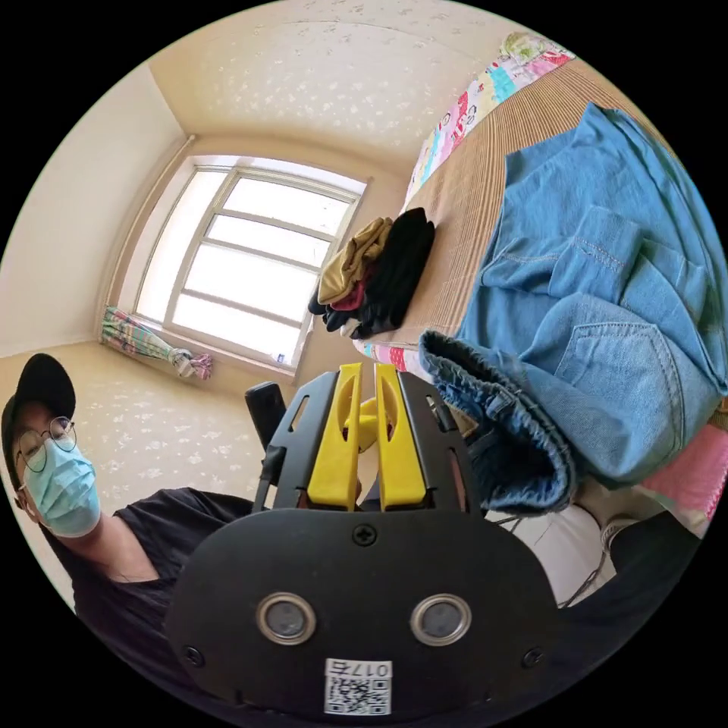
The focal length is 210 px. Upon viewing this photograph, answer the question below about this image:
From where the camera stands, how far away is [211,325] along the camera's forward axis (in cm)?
172.3

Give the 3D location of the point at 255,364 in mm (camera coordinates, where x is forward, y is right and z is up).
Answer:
(1701, -948, 80)

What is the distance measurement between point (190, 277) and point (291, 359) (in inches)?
55.24

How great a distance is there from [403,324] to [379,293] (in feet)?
0.400

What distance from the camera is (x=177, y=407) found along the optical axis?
3.762ft

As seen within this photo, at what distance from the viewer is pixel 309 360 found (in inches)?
67.74

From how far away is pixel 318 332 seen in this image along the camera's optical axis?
166.6cm

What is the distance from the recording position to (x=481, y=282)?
0.883 feet

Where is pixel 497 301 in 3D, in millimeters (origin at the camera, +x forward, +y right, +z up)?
(244, 176, 96)

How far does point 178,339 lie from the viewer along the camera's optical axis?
149.9cm

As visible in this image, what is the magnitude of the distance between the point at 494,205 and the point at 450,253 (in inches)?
6.29

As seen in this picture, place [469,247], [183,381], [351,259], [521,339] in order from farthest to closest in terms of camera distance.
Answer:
[183,381] → [351,259] → [469,247] → [521,339]

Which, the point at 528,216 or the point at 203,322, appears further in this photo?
the point at 203,322

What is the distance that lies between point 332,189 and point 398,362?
82.04 inches

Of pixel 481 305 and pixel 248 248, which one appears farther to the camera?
pixel 248 248

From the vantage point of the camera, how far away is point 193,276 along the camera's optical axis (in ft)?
5.251

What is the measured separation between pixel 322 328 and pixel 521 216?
61.43 inches

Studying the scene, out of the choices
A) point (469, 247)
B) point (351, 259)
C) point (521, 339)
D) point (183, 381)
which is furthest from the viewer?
point (183, 381)

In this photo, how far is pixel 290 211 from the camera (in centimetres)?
165.3

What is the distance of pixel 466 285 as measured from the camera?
342 mm

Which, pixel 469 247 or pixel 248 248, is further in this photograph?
pixel 248 248

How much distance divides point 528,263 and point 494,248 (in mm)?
105

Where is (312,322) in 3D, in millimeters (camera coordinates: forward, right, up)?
(1644, -429, 407)
